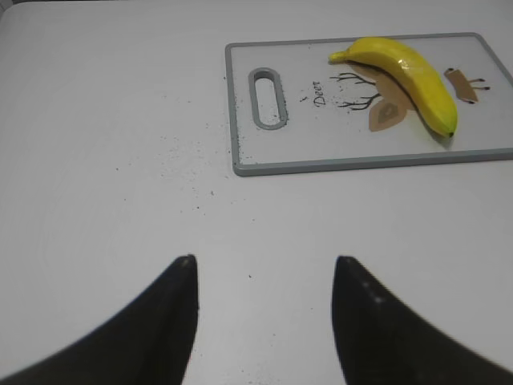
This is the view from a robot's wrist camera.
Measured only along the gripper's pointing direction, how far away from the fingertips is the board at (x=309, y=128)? That'd be 34.2 cm.
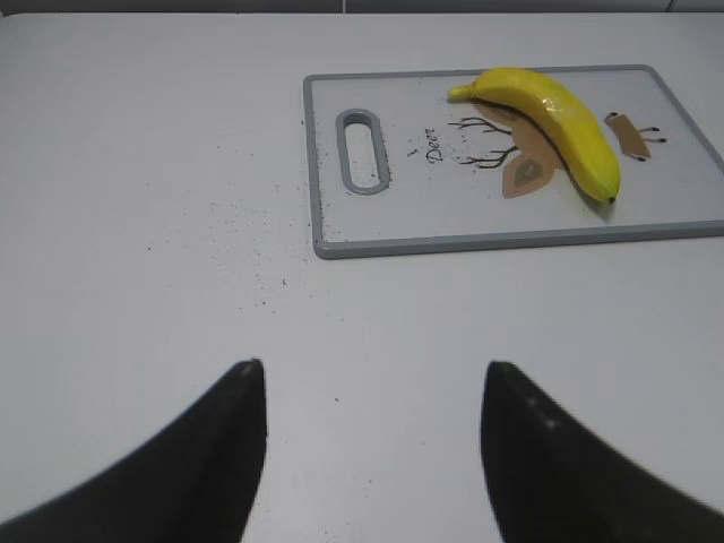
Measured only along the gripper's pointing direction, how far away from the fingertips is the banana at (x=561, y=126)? That'd be 37.3 cm.
